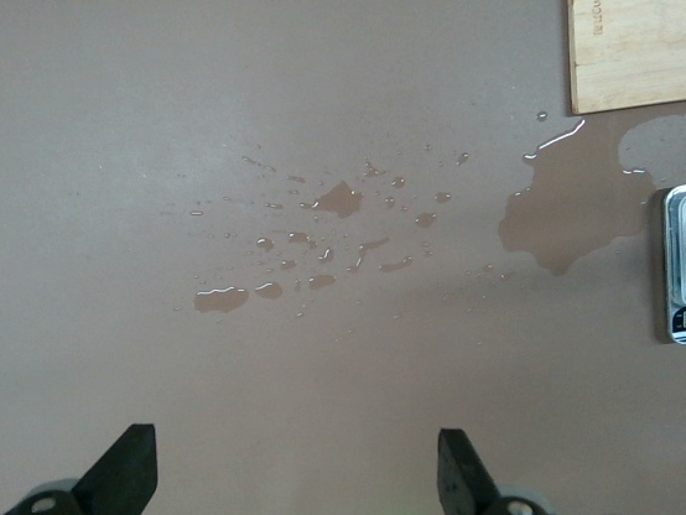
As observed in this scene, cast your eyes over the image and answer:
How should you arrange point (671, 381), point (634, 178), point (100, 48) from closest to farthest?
point (100, 48) < point (634, 178) < point (671, 381)

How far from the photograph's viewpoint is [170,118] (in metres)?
0.585

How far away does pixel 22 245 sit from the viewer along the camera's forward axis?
1.987ft

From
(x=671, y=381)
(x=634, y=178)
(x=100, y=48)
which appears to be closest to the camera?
(x=100, y=48)

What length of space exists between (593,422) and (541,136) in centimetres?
39.4

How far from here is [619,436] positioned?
0.663 m

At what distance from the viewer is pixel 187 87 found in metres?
0.579

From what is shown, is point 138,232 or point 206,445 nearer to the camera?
point 138,232

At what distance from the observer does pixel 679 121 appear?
59.7cm

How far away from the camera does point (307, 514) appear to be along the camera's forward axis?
67.4cm

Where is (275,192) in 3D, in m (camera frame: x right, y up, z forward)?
(-0.085, 0.081, 0.602)

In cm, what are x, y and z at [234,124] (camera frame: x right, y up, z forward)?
(-13.3, 16.2, 58.7)

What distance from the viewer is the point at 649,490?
676 millimetres

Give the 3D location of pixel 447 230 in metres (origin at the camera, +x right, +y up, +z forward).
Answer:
(0.132, 0.033, 0.614)

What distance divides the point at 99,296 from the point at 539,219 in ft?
1.892

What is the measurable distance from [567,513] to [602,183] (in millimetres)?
464

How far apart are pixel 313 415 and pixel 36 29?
0.593m

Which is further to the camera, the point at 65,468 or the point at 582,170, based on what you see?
the point at 65,468

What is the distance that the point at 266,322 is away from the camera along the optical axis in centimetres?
62.9

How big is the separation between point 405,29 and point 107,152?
39.2 centimetres

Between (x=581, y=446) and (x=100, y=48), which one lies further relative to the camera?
(x=581, y=446)

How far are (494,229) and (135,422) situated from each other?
1.802 ft

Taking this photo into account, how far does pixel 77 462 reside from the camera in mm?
656
